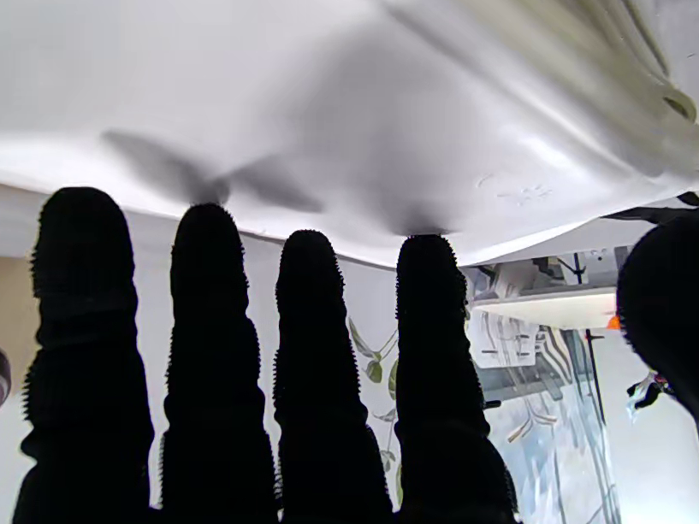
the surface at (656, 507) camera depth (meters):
2.48
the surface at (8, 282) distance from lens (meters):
0.37
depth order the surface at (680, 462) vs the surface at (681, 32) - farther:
surface at (680, 462)
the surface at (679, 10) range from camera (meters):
0.23
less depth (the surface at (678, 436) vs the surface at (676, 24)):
surface at (676, 24)
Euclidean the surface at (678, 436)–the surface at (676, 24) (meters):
2.88
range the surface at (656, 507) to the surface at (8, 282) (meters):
2.99
